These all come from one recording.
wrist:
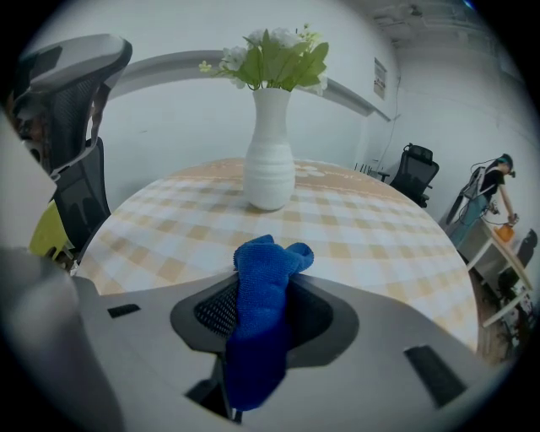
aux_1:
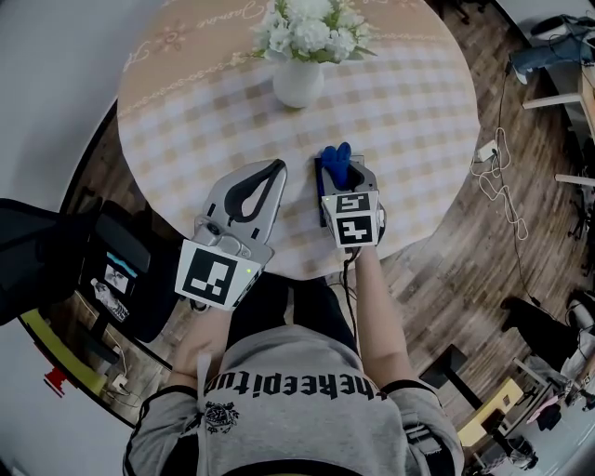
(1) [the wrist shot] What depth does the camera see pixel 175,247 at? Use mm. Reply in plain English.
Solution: I'd estimate 153 mm.
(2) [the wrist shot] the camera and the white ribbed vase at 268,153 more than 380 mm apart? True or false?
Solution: false
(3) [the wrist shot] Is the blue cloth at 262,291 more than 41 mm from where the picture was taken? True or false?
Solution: true
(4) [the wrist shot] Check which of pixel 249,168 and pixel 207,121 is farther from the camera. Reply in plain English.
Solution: It's pixel 207,121.
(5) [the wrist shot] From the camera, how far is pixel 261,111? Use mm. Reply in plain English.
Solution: The camera is 158 mm from pixel 261,111.
